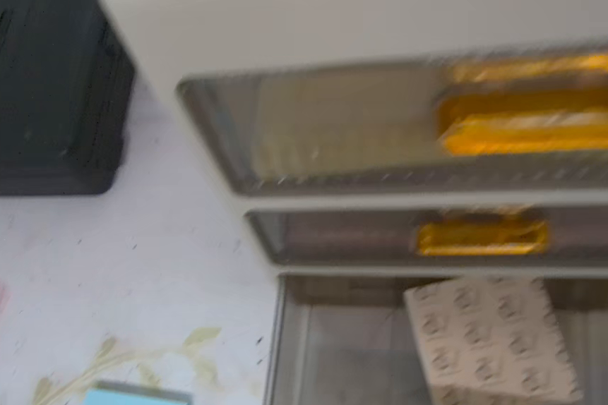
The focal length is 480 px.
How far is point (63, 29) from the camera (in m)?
0.381
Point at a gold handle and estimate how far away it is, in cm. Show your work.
Position in the image: (580, 118)
Endpoints: (542, 91), (545, 151)
Size in the image = sqrt((545 - 542)^2 + (151 - 91)^2) = 60 px
Real size: about 1.5 cm
Distance from the camera = focal length * real size / size in the image = 480 * 1.5 / 60 = 12.0 cm
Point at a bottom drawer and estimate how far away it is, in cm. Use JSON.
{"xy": [345, 394], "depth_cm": 31.1}
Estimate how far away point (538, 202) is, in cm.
16.7
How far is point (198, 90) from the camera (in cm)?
13.6
